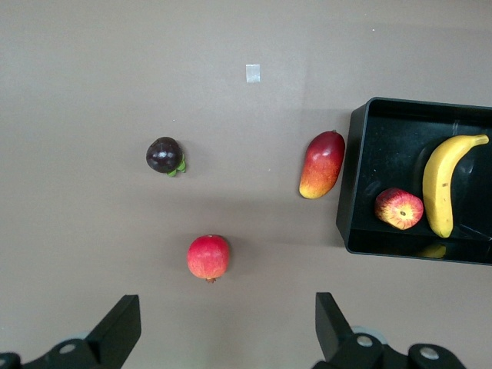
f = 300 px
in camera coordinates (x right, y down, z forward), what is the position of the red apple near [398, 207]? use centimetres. (25.1, 3.4, 49.6)
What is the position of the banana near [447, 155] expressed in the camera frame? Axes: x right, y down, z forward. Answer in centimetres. (33.6, -5.5, 50.0)
